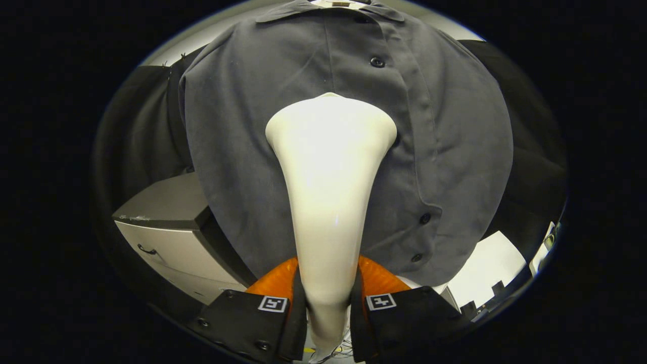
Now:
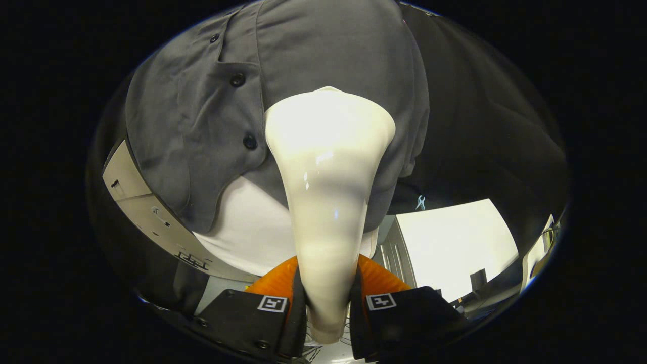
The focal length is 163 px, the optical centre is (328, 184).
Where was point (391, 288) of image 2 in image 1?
on the gripper
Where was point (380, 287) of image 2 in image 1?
on the gripper
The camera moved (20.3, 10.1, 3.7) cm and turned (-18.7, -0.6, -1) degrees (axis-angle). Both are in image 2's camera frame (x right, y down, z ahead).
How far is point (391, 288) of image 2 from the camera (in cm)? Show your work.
Match in image 1: it moves with the camera, so can't triangulate
Depth by eye ≈ 7.2 cm
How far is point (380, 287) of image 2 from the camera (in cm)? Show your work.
Match in image 1: it moves with the camera, so can't triangulate
Depth by eye ≈ 7.5 cm
